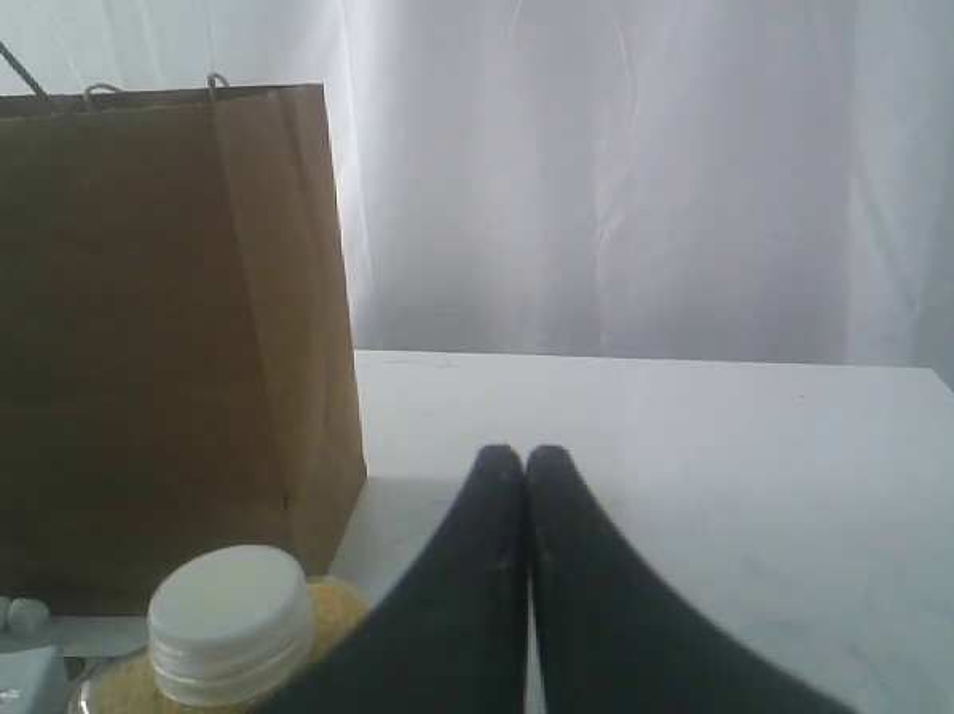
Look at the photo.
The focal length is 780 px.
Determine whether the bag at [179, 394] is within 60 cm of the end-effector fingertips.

yes

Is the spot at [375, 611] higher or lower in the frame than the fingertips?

lower

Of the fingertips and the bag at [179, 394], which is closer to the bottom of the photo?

the fingertips

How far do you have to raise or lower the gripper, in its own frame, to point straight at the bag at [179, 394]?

10.2 cm down

